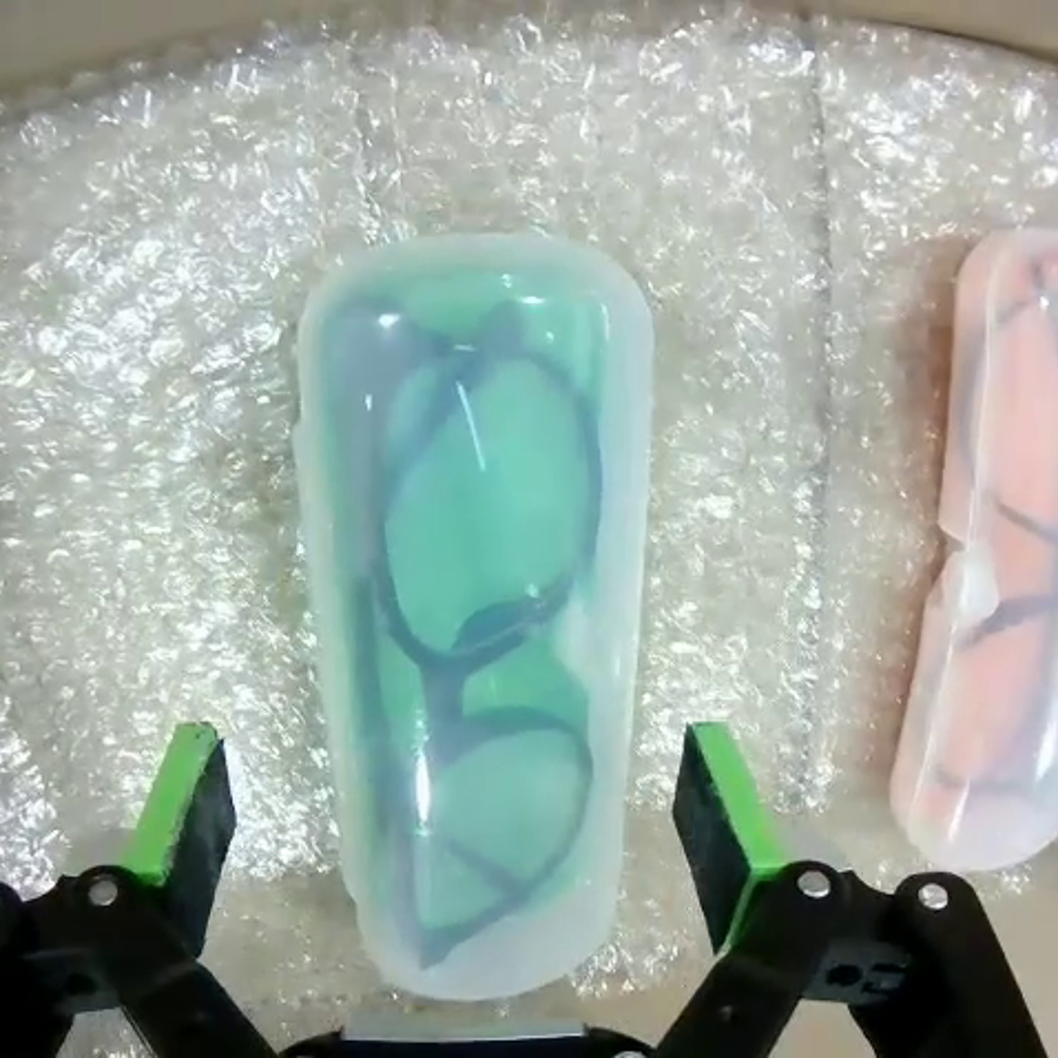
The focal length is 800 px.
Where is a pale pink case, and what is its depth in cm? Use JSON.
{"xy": [1039, 552], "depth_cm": 15.8}
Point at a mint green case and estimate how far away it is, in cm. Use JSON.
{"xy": [463, 592], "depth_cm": 14.0}
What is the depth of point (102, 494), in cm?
14.8
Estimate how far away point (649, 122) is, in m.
0.14
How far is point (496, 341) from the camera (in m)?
0.13
